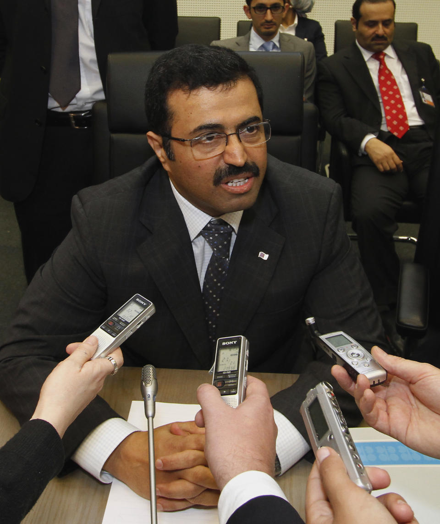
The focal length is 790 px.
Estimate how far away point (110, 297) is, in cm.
112.3
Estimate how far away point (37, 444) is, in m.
0.844
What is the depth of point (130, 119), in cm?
125.7
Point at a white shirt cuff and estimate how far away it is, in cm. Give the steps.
Position in the image: (102, 447)
Edges: (85, 470), (123, 418)
Span in pixels = sqrt((123 - 85)^2 + (470 - 418)^2) = 64 px
Real span: about 7.7 cm
Distance = focal length * real span / span in pixels = 790 * 7.7 / 64 = 95.0 cm
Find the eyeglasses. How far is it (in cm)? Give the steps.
Position in the image: (222, 140)
Edges: (164, 138), (270, 131)
Span in pixels = sqrt((270 - 164)^2 + (138 - 131)^2) = 106 px
Real span: about 14.9 cm
Distance = focal length * real span / span in pixels = 790 * 14.9 / 106 = 111.0 cm
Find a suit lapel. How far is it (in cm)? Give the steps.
Position in the image: (174, 263)
Edges: (153, 175), (202, 366)
Span in pixels = sqrt((202 - 153)^2 + (366 - 175)^2) = 197 px
Real span: about 27.8 cm
Distance = focal length * real span / span in pixels = 790 * 27.8 / 197 = 111.5 cm
